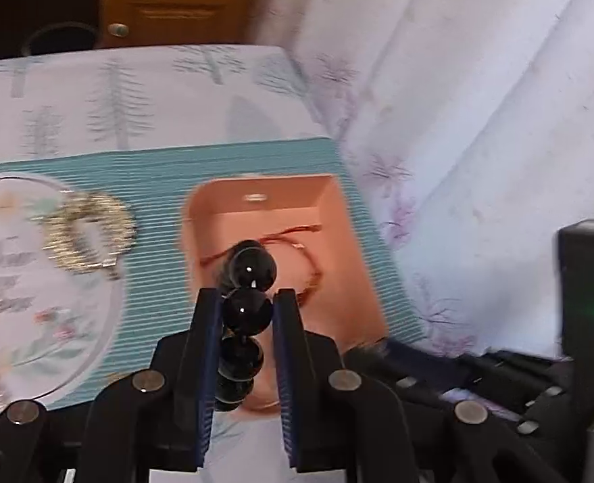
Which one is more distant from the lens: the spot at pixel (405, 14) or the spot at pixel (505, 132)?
The spot at pixel (405, 14) is further.
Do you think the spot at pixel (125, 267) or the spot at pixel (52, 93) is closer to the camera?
The spot at pixel (125, 267) is nearer.
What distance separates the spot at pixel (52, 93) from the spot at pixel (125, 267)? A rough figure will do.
Approximately 22 cm.
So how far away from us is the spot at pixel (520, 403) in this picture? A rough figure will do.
About 17 cm.
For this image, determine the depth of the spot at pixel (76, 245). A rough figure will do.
Looks like 29 cm.
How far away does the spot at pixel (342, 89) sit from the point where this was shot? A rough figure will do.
The camera is 69 cm from the spot at pixel (342, 89).
